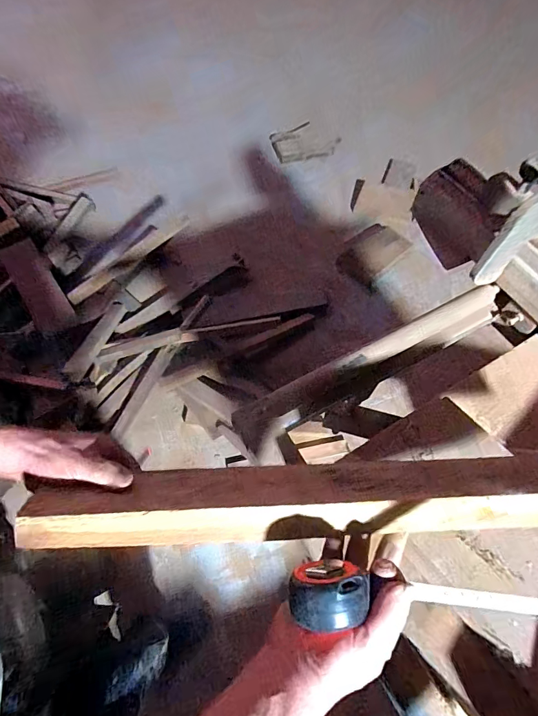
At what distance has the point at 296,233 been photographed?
1778 millimetres

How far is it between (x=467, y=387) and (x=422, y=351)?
97 mm

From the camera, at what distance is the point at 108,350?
1346 millimetres

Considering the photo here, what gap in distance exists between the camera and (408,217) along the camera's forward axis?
182.7cm

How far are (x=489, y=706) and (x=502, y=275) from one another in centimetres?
59.1

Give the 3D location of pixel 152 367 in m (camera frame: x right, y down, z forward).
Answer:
(-0.425, 0.038, 1.394)

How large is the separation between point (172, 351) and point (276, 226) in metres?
0.782

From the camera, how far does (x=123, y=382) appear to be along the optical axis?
1.364m

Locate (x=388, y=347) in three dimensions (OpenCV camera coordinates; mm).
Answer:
(188, -15, 612)

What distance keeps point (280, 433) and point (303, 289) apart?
1240mm

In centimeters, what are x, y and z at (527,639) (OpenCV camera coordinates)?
(25.3, 27.7, 36.2)

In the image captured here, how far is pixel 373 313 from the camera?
1.701 meters

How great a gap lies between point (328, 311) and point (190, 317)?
1.821 ft

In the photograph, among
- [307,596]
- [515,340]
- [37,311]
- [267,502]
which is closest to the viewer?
[307,596]

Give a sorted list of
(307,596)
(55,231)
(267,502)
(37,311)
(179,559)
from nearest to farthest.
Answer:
(307,596) < (267,502) < (179,559) < (37,311) < (55,231)

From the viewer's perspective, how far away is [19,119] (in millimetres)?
2039

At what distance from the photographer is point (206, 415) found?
128.9cm

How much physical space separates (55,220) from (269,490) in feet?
5.652

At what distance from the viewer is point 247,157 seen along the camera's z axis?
2052mm

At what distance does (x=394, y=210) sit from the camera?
187.1 centimetres

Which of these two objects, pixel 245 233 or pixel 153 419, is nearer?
pixel 153 419

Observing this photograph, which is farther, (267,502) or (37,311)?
(37,311)

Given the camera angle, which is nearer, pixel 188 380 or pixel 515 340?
pixel 515 340
